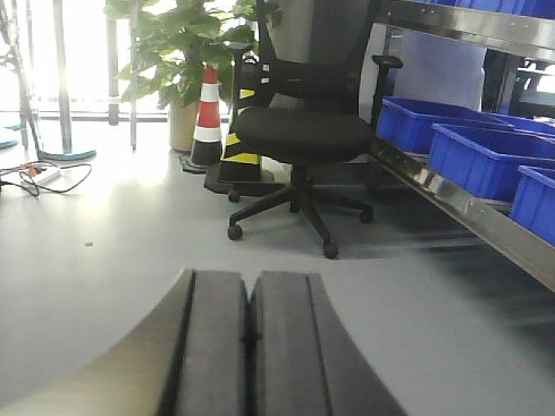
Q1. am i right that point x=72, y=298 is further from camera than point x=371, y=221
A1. no

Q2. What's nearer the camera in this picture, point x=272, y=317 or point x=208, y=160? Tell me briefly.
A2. Of point x=272, y=317 and point x=208, y=160, the one in front from the camera's view is point x=272, y=317.

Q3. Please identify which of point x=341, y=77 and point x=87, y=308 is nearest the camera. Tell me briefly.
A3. Between point x=341, y=77 and point x=87, y=308, the lens is nearest to point x=87, y=308.

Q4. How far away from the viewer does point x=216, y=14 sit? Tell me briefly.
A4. Looking through the camera, point x=216, y=14 is about 2.82 m away.

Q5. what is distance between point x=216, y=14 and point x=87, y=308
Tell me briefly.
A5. The distance from point x=216, y=14 to point x=87, y=308 is 1.77 m.

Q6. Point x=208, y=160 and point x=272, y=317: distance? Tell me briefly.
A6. Measured point to point, point x=208, y=160 and point x=272, y=317 are 2.73 m apart.

